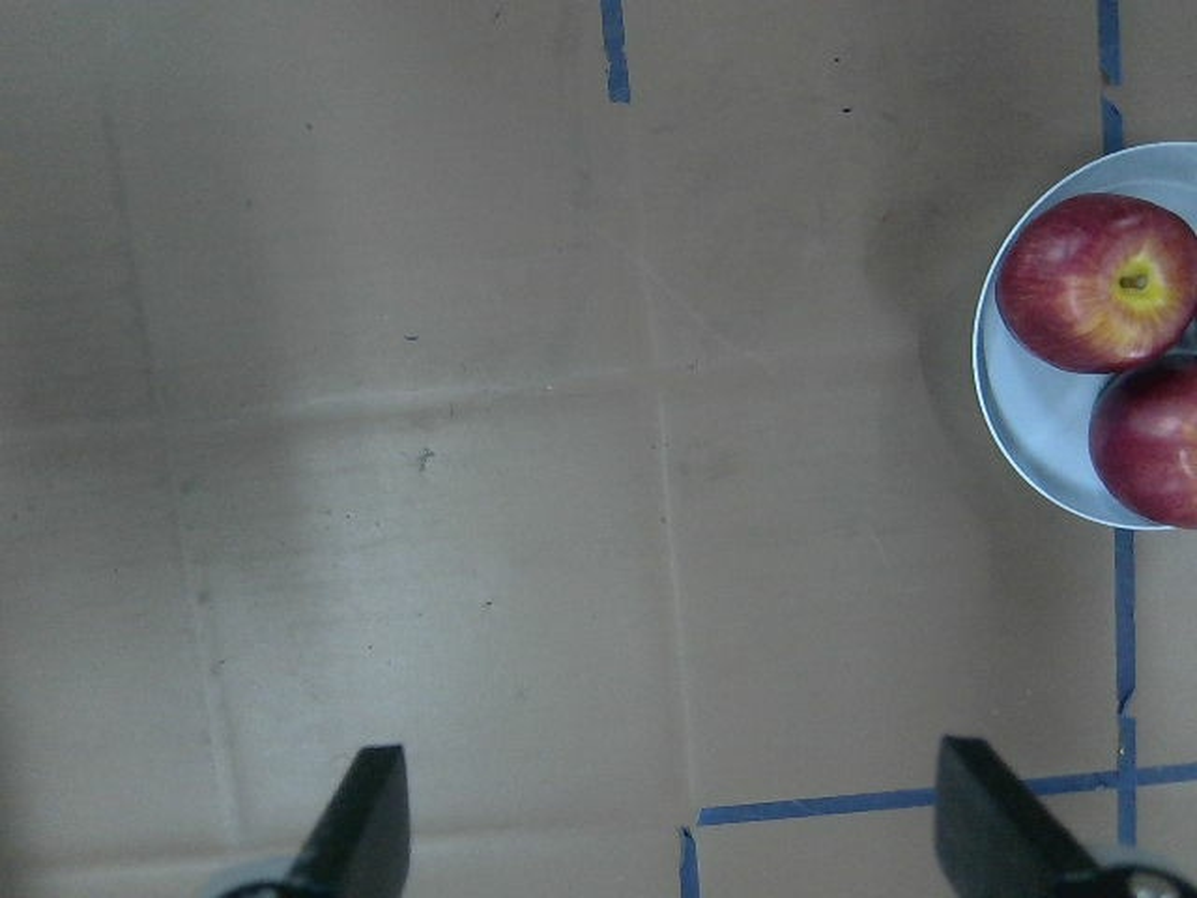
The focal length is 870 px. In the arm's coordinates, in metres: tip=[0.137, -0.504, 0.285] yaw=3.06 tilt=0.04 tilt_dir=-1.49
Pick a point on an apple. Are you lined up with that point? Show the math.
Apple: pixel (1095, 290)
Where the gripper would land: (634, 528)
Error right in the image ≈ 0.190 m
Error up in the image ≈ 0.108 m
Image right, in the arm's axes = (cos(yaw), sin(yaw)) = (cos(3.06), sin(3.06)) = (-0.997, 0.082)
Image up, in the arm's axes = (-sin(yaw), cos(yaw)) = (-0.082, -0.997)
Move = error right × image right + error up × image up = 0.190 × (-0.997, 0.082) + 0.108 × (-0.082, -0.997) = (-0.198, -0.092) m
Goal = tip + move = (0.137, -0.504) + (-0.198, -0.092) = (-0.061, -0.596) m
Length of the move = √((-0.198)² + (-0.092)²) = 0.218 m
Lined up (within 0.02 m)? 0.218 ≥ 0.02, so no
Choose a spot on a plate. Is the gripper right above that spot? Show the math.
Plate: pixel (1037, 406)
Where the gripper would land: (634, 528)
Error right in the image ≈ 0.200 m
Error up in the image ≈ 0.059 m
Image right, in the arm's axes = (cos(yaw), sin(yaw)) = (cos(3.06), sin(3.06)) = (-0.997, 0.082)
Image up, in the arm's axes = (-sin(yaw), cos(yaw)) = (-0.082, -0.997)
Move = error right × image right + error up × image up = 0.200 × (-0.997, 0.082) + 0.059 × (-0.082, -0.997) = (-0.204, -0.042) m
Goal = tip + move = (0.137, -0.504) + (-0.204, -0.042) = (-0.067, -0.546) m
Length of the move = √((-0.204)² + (-0.042)²) = 0.208 m
Lined up (within 0.02 m)? 0.208 ≥ 0.02, so no
